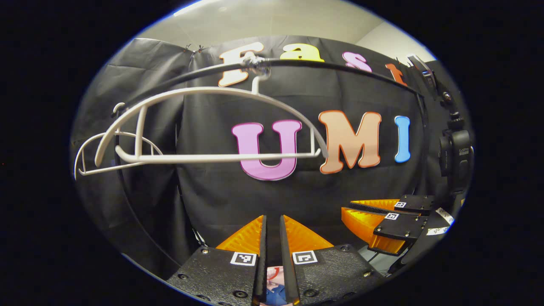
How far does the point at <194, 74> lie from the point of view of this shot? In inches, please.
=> approx. 7.0 in
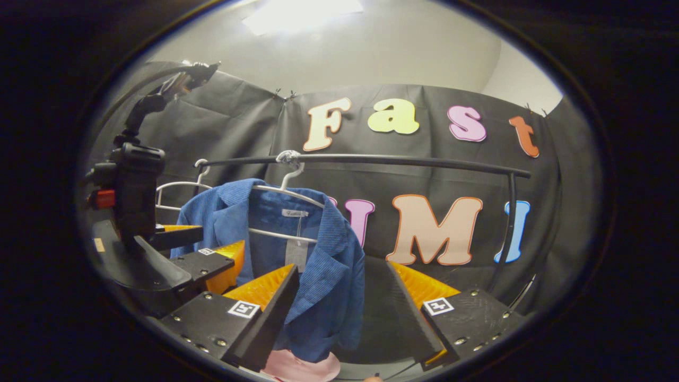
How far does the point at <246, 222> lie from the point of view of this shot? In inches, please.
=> approx. 9.4 in
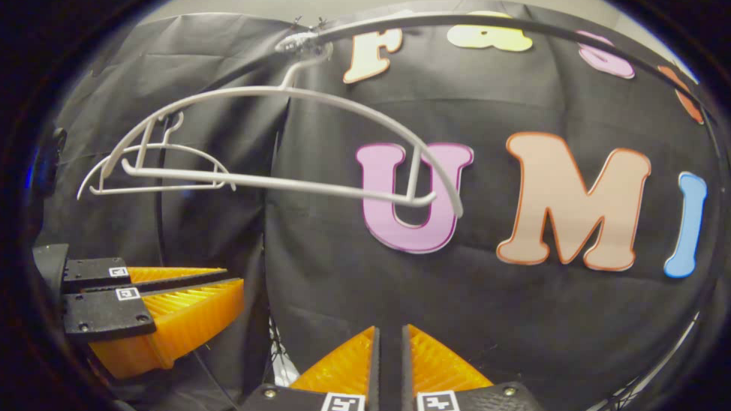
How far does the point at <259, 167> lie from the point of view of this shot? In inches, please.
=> approx. 20.0 in
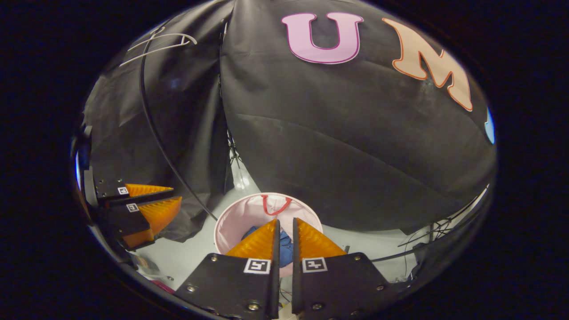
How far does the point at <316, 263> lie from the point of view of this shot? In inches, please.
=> approx. 2.3 in
